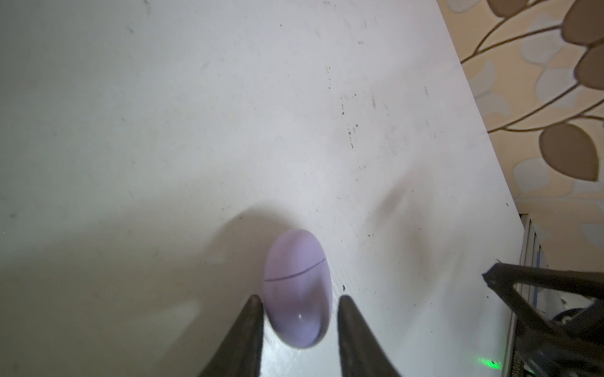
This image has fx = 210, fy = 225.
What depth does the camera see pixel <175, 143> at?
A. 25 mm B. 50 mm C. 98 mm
C
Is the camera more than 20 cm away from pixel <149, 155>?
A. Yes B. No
B
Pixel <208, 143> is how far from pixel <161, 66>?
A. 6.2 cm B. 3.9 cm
B
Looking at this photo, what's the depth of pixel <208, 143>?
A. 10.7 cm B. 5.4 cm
A
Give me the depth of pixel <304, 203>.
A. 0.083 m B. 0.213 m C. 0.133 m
C
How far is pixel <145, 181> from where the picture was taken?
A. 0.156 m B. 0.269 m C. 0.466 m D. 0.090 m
D
